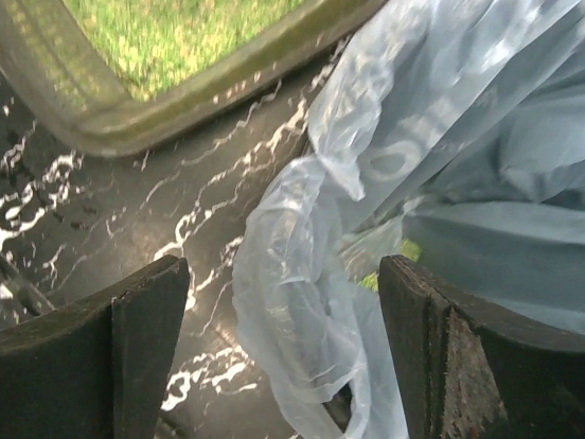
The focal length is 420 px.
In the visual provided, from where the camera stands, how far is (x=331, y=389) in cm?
17.0

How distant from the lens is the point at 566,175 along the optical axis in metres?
0.213

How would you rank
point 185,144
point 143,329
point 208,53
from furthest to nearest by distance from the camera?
point 185,144, point 208,53, point 143,329

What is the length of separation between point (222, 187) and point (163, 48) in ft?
0.476

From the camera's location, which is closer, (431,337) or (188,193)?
(431,337)

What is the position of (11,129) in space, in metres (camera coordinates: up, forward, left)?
(0.088, 0.402, 0.276)

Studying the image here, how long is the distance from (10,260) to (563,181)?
46.5 centimetres

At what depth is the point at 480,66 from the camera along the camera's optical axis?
0.652 ft

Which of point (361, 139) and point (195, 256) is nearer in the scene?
point (361, 139)

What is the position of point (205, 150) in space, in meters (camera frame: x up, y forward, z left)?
(0.071, 0.424, 0.089)

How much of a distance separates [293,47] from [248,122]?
0.100 m

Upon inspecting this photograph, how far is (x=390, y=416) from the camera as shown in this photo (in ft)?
0.576

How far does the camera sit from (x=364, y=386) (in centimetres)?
17.6

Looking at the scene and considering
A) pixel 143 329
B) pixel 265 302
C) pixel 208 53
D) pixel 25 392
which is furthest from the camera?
pixel 208 53

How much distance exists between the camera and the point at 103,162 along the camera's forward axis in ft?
1.354

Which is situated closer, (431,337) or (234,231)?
(431,337)

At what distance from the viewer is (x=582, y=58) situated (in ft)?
0.635

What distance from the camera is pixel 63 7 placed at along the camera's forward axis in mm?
341

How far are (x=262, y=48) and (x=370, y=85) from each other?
0.668 ft

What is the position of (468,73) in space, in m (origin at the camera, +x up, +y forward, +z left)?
(0.070, 0.198, -0.085)

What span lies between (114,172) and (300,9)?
0.775 ft

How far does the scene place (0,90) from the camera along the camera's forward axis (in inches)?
15.75

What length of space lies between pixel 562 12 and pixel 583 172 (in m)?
0.077
